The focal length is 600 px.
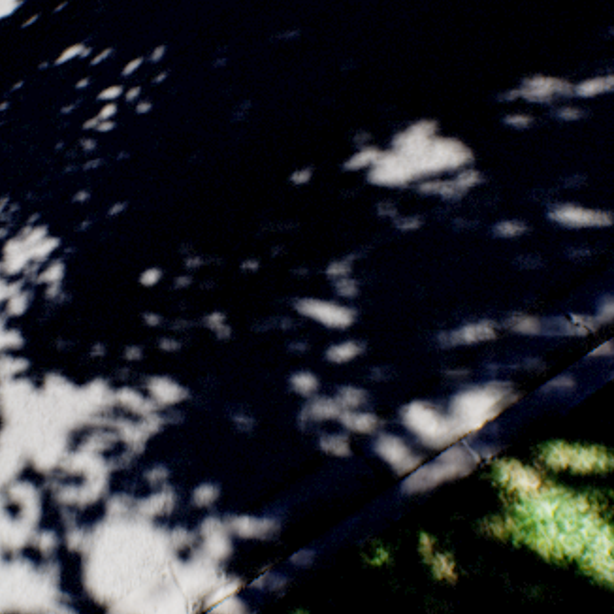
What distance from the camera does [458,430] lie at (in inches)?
139

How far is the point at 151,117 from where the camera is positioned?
17.7 feet

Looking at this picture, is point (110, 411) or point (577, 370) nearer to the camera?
point (577, 370)

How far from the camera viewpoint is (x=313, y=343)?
3987mm

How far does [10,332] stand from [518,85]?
4.36m

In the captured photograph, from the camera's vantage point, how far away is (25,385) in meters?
4.62

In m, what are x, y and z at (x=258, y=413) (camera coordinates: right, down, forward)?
(-0.34, 0.67, 3.91)

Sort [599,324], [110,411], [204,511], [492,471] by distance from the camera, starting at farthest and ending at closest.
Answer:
[110,411] → [204,511] → [599,324] → [492,471]

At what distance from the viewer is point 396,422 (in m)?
3.64

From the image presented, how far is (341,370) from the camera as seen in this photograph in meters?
3.86

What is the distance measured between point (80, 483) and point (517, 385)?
287 centimetres

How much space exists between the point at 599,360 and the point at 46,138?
17.3 feet

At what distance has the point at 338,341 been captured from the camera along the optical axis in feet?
12.9

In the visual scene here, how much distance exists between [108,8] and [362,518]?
608cm

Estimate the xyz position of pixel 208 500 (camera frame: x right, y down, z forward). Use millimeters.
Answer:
(-643, 1191, 3789)

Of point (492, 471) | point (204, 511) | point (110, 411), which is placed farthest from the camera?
point (110, 411)

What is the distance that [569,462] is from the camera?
3.21m

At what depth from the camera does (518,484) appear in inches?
127

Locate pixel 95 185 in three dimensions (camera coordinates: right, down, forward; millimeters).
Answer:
(-1989, -1138, 5300)

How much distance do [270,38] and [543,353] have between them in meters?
3.52

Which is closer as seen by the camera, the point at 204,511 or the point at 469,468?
the point at 469,468

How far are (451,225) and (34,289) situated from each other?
3.47m
